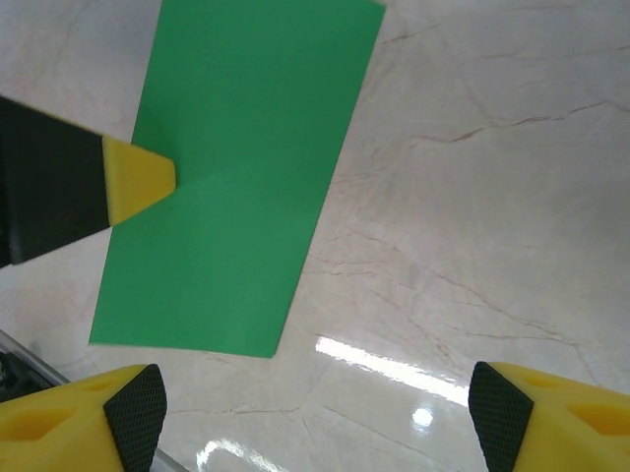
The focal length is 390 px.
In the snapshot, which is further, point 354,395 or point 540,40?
point 354,395

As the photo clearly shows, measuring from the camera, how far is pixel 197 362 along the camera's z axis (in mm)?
266

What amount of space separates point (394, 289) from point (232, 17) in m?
0.143

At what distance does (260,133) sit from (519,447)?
6.26 inches

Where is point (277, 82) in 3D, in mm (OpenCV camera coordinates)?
(-16, -74, 183)

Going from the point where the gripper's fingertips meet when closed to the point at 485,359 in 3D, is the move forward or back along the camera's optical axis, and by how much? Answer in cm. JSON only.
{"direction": "forward", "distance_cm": 6.6}

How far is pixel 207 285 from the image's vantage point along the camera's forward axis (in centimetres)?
20.0

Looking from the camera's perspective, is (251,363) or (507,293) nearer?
(507,293)

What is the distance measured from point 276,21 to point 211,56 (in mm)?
34

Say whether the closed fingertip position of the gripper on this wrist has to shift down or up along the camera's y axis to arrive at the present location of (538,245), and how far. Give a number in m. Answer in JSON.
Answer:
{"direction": "up", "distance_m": 0.032}

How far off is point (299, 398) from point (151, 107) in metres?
0.168

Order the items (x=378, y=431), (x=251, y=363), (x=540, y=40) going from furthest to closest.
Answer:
(x=251, y=363), (x=378, y=431), (x=540, y=40)

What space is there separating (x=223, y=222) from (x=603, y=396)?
0.161 meters

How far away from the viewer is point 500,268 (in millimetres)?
154

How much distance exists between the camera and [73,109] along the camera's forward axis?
0.350 metres

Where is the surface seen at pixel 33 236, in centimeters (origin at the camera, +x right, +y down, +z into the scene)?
(-10.1, 0.0, 14.0)

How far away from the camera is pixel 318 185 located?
0.199 metres

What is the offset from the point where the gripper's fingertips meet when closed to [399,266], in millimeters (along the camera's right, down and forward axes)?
(39, -21, 86)

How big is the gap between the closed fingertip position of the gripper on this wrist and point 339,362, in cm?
11.2

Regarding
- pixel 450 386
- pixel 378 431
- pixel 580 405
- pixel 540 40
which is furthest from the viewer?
pixel 378 431

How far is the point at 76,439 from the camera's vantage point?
0.201 feet

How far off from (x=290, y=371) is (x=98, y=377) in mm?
147

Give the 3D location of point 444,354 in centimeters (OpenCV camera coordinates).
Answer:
(5.9, 5.1, 16.9)

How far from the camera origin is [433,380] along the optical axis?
172mm

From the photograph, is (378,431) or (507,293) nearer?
(507,293)

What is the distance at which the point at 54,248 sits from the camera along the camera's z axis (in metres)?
0.146

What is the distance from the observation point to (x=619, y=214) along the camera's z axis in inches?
5.17
